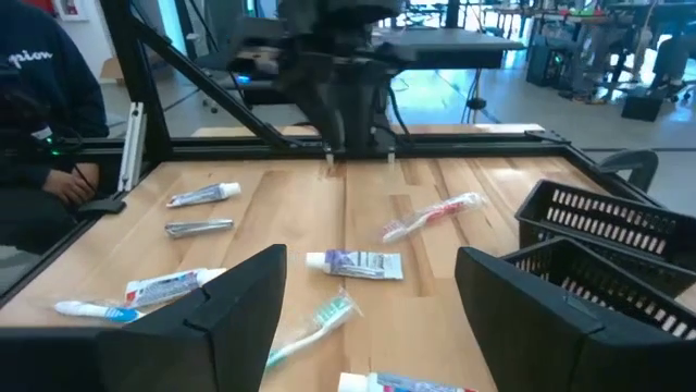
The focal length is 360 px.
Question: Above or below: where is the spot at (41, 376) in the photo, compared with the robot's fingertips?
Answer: In the photo, the spot at (41, 376) is below the robot's fingertips.

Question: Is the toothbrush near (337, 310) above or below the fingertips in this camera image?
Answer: The toothbrush near (337, 310) appears below the fingertips in the camera image.

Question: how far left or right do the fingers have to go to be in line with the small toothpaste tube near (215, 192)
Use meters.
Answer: 0.197 m to the left or so.

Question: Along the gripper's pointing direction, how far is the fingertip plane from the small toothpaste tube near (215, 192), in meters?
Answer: 0.384 m from the fingertips.

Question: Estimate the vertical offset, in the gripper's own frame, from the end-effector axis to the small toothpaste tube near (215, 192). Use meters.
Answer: It's 0.116 m down in the gripper's frame.

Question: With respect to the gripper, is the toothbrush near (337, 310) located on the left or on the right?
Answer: I'm going with left.

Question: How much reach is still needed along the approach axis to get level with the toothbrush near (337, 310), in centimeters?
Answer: Looks like 16.2 cm.

